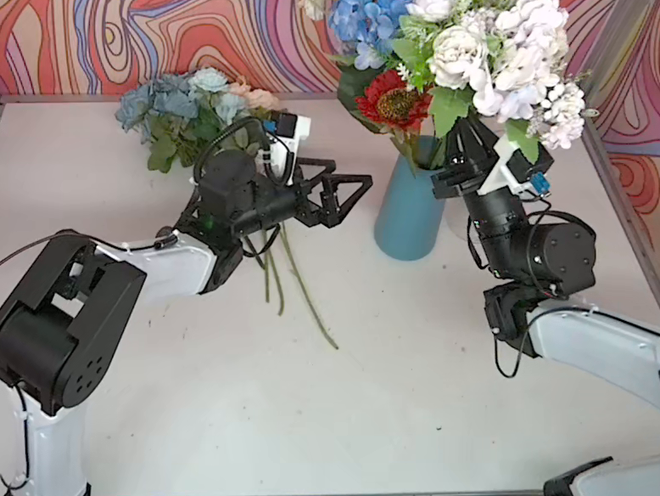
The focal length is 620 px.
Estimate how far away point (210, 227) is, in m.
0.766
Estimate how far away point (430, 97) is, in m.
0.622
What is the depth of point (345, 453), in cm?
82.1
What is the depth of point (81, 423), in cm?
59.6
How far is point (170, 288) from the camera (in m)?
0.655
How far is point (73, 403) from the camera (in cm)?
51.9
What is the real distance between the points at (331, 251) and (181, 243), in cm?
39.8
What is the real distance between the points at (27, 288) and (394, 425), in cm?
55.2
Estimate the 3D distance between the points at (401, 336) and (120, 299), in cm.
53.9
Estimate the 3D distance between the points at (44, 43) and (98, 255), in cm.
74.0
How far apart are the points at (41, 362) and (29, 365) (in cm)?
1.5
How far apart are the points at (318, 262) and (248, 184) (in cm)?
32.1
